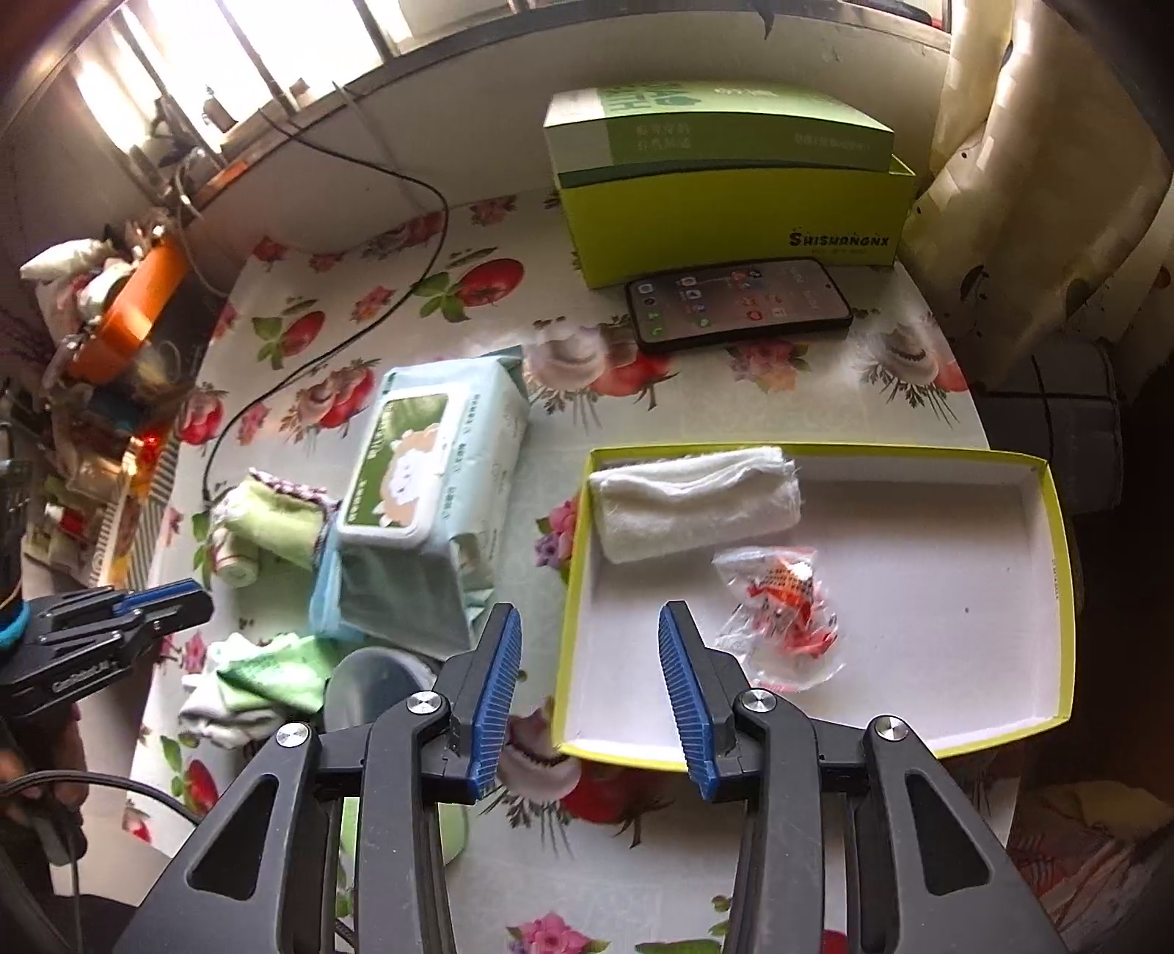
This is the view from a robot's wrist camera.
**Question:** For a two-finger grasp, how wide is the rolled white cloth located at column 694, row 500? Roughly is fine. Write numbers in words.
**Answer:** forty-seven millimetres

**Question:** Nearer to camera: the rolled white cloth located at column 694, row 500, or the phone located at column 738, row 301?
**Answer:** the rolled white cloth

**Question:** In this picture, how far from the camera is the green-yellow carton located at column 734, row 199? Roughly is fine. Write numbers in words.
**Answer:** two hundred fifty-four millimetres

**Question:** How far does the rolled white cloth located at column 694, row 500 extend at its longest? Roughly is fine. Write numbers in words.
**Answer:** one hundred six millimetres

